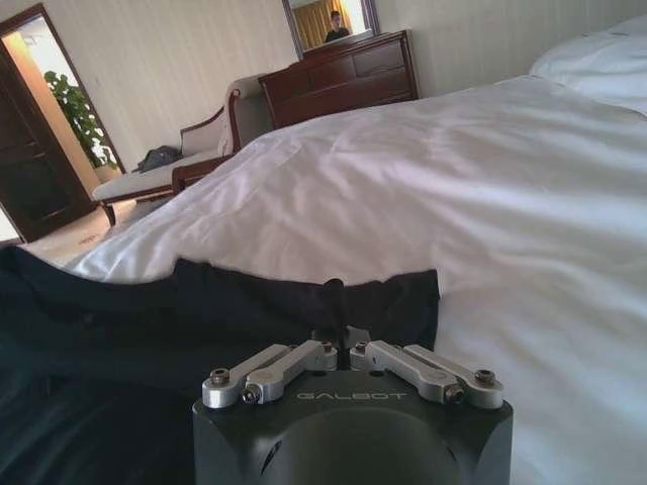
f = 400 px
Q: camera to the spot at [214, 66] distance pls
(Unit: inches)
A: 141.6 in
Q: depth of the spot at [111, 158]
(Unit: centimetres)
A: 454.5 cm
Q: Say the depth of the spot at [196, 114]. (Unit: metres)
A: 3.867 m
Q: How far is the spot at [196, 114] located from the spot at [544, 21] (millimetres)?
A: 3031 mm
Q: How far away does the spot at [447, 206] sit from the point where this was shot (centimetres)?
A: 54.7 cm
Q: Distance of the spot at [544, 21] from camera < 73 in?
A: No
